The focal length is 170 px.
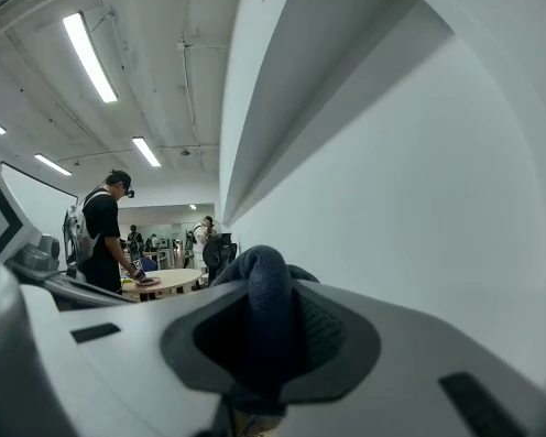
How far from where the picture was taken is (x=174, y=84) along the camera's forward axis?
166.4cm

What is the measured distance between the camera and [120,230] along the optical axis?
4.669 metres

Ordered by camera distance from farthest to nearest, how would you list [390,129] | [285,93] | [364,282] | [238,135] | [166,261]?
[166,261] > [238,135] > [285,93] > [364,282] > [390,129]

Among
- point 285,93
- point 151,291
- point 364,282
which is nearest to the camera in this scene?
point 364,282

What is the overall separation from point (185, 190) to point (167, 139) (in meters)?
1.529

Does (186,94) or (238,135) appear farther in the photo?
(186,94)

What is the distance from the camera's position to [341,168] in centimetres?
32.8

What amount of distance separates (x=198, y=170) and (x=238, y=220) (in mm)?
2942

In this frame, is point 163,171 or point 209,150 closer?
point 209,150

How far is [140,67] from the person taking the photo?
1242 millimetres

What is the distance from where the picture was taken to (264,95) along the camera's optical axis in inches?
13.87

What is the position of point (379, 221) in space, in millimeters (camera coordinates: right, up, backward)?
(183, -9, -259)

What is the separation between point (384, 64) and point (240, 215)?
173.9 centimetres

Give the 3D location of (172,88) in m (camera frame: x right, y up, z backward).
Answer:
(-1.461, 1.809, -1.727)

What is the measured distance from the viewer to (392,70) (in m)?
0.162

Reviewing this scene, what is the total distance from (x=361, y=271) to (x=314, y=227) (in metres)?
0.187

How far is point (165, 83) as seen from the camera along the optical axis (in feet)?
5.254

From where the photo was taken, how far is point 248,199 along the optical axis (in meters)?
1.326

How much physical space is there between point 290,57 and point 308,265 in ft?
1.837

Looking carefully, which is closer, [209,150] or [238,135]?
[238,135]

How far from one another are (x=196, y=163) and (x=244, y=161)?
12.348ft

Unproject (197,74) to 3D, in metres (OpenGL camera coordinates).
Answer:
(-0.932, 1.717, -1.467)

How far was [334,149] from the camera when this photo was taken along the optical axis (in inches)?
13.34
